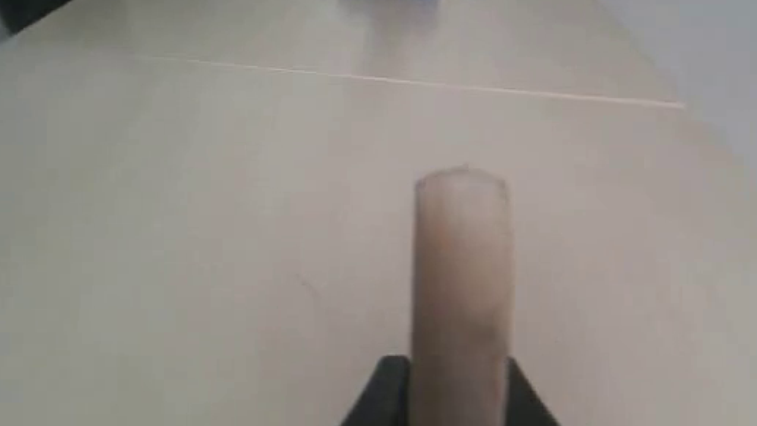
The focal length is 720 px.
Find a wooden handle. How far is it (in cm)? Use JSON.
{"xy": [463, 271], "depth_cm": 7.8}
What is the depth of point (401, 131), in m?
0.626
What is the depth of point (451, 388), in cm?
8.1
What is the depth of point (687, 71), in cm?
74.8
